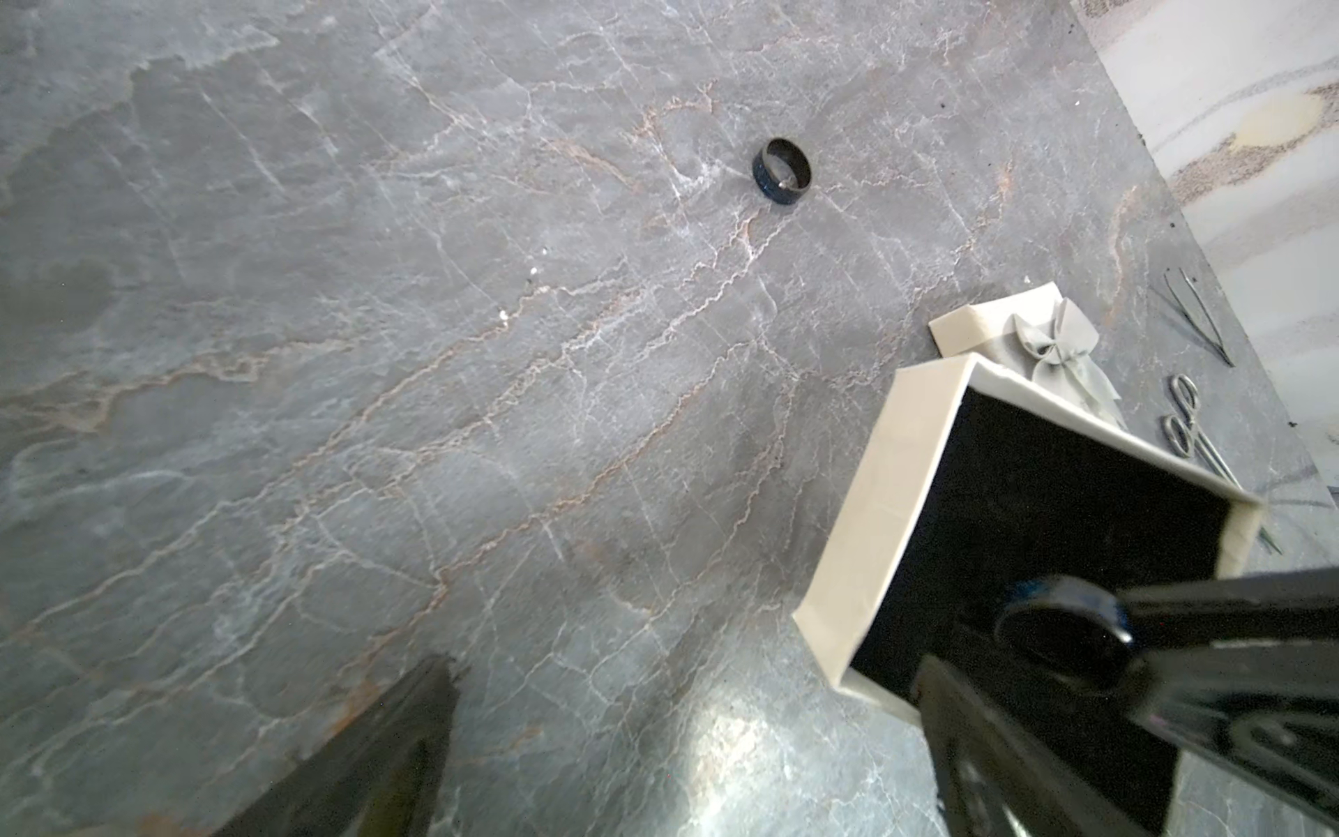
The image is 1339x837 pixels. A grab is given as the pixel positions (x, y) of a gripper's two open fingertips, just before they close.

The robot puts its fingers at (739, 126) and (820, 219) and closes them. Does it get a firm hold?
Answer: Yes

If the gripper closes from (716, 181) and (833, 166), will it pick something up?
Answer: Yes

